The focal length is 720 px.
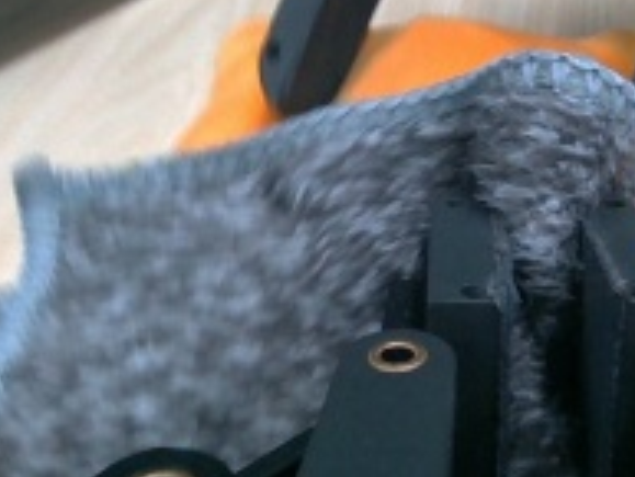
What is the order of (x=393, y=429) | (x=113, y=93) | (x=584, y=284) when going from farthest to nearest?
(x=113, y=93), (x=584, y=284), (x=393, y=429)

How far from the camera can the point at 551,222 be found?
0.09 m

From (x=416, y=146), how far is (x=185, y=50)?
212 millimetres

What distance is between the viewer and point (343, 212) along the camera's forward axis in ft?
0.34

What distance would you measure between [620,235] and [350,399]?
0.04 m

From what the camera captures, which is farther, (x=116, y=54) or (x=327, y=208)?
(x=116, y=54)

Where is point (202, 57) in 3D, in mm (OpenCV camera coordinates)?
(-43, -71, 290)

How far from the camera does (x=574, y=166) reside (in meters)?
0.09

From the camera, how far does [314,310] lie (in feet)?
0.34

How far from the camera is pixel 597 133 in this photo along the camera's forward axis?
0.291 feet

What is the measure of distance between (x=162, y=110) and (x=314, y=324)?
0.19 m

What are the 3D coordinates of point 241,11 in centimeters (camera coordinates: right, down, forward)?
(-3.0, -9.5, 30.6)

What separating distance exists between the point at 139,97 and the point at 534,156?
0.22 m

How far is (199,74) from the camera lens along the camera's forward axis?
0.28 metres

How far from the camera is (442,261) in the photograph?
0.08 metres

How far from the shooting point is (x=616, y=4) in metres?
0.27

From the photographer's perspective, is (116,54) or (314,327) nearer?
(314,327)

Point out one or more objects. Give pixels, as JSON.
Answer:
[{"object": "grey cloth", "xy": [225, 294]}]
